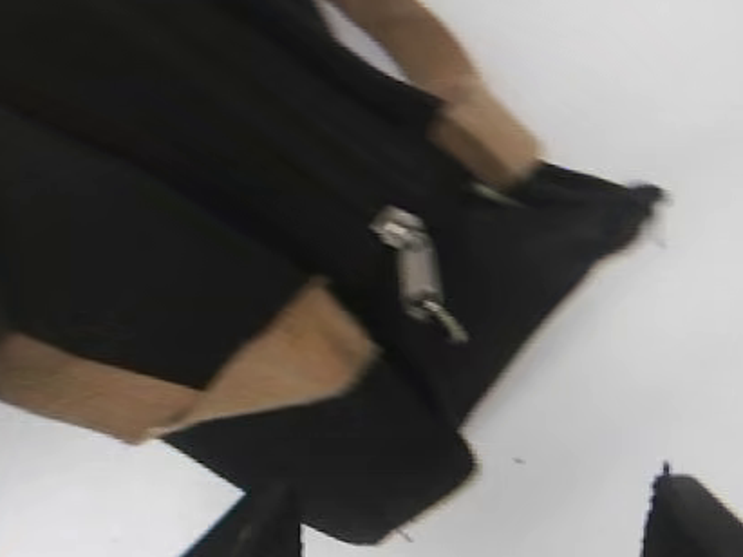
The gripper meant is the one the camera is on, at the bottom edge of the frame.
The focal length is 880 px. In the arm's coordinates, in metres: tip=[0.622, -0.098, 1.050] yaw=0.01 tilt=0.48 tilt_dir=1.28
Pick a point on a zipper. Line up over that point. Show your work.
Zipper: pixel (400, 230)
Spot straight below the gripper: (379, 447)
Gap right in the picture ≈ 0.009 m
Gap up in the picture ≈ 0.083 m
Picture right, in the arm's axes = (cos(yaw), sin(yaw)) = (cos(0.01), sin(0.01)) = (1.000, 0.010)
Picture up, in the arm's axes = (-sin(yaw), cos(yaw)) = (-0.010, 1.000)
Move = gap right × picture right + gap up × picture up = 0.009 × (1.000, 0.010) + 0.083 × (-0.010, 1.000) = (0.008, 0.083) m
New position = tip + move = (0.622, -0.098) + (0.008, 0.083) = (0.630, -0.015) m
Length of the move = √(0.008² + 0.083²) = 0.083 m
Lined up before the move (within 0.02 m)? 0.083 ≥ 0.02, so no
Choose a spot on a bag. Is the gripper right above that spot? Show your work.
Bag: pixel (219, 239)
Spot straight below the gripper: (379, 447)
Gap right in the picture ≈ -0.056 m
Gap up in the picture ≈ 0.076 m
Picture right, in the arm's axes = (cos(yaw), sin(yaw)) = (cos(0.01), sin(0.01)) = (1.000, 0.010)
Picture up, in the arm's axes = (-sin(yaw), cos(yaw)) = (-0.010, 1.000)
Move = gap right × picture right + gap up × picture up = -0.056 × (1.000, 0.010) + 0.076 × (-0.010, 1.000) = (-0.057, 0.075) m
New position = tip + move = (0.622, -0.098) + (-0.057, 0.075) = (0.565, -0.023) m
Length of the move = √((-0.057)² + 0.075²) = 0.094 m
Lined up (within 0.02 m)? 0.094 ≥ 0.02, so no
